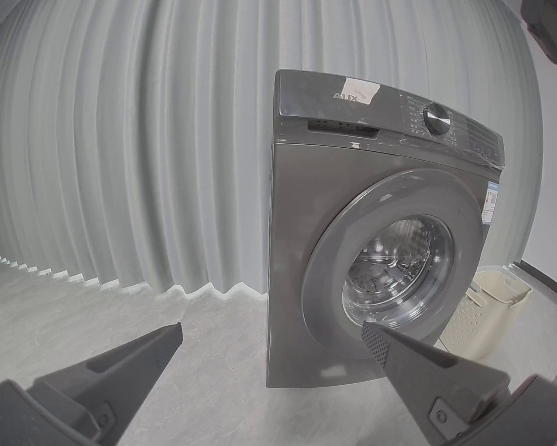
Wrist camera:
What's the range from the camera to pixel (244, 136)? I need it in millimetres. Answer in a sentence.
The camera is 752 mm from pixel (244, 136).

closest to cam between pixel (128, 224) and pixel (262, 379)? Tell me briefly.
Pixel (262, 379), it seems.

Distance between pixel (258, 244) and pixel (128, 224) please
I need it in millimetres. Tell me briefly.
~691 mm

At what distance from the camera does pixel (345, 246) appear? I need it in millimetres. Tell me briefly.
About 343 mm.

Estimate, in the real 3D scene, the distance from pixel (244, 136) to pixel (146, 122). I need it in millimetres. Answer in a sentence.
That's roughly 454 mm.

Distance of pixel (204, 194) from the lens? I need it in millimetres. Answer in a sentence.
The depth is 809 mm.

